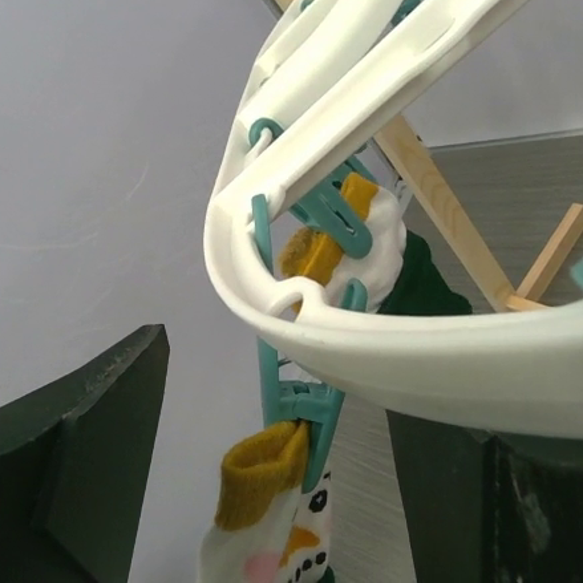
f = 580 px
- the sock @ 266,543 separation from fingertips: 52 mm
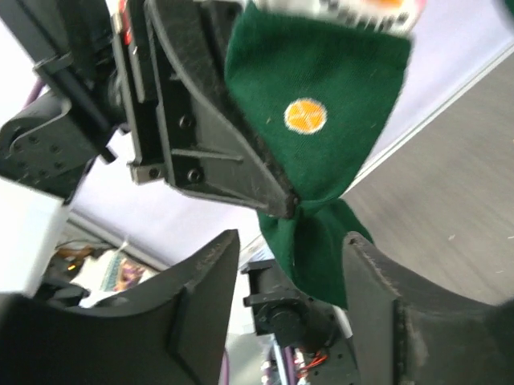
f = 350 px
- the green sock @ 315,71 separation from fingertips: 73 mm
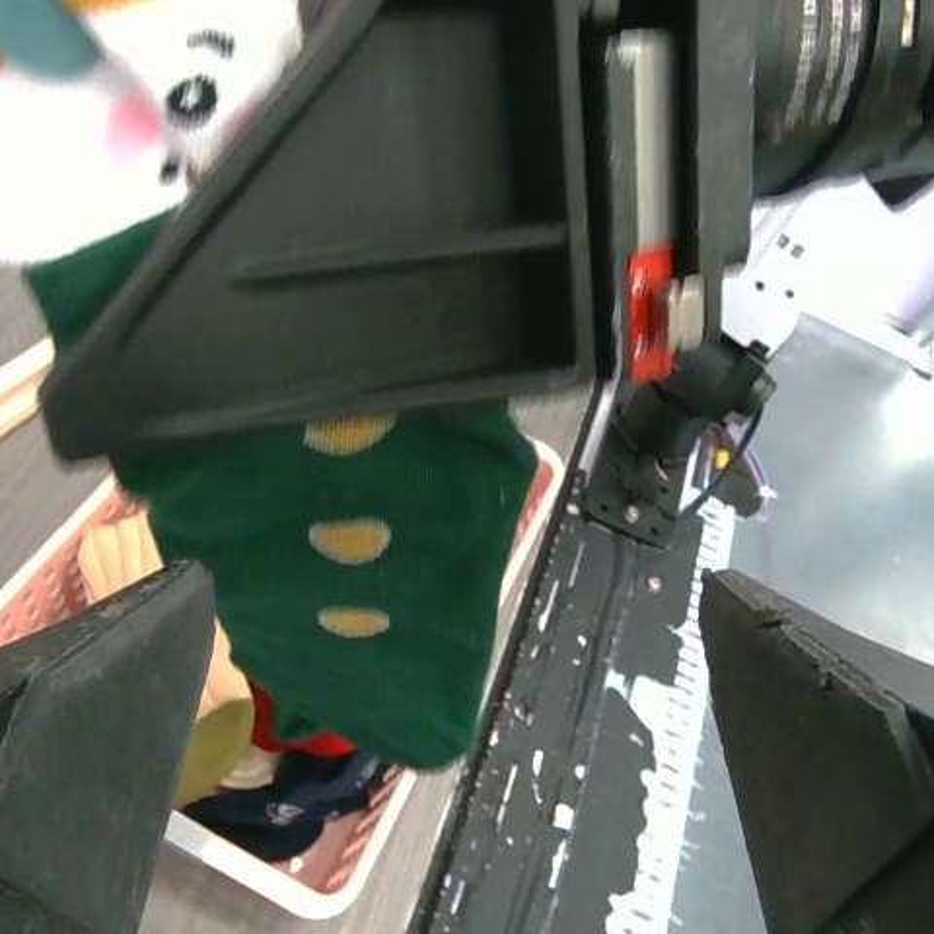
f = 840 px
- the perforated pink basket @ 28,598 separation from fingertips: 323 mm
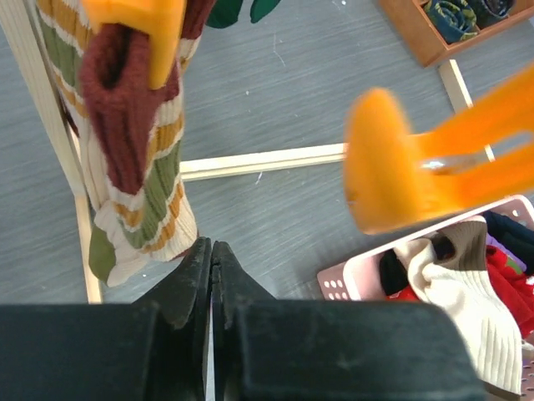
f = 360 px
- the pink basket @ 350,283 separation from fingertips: 266 mm
